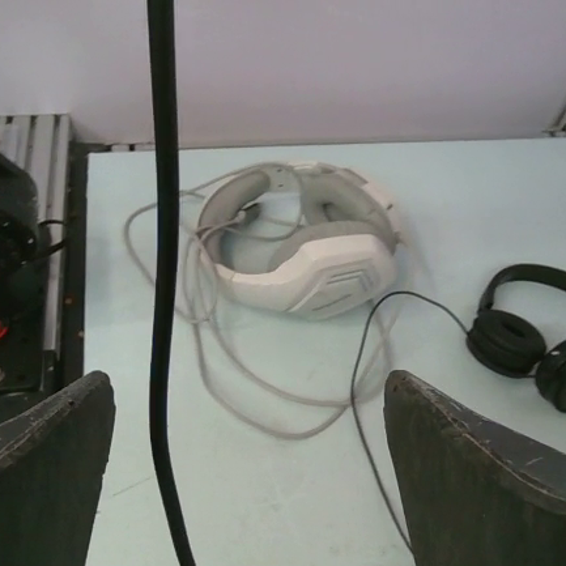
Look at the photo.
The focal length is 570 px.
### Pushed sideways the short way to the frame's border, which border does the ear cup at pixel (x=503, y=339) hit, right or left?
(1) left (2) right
2

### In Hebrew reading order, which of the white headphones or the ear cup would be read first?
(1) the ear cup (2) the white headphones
1

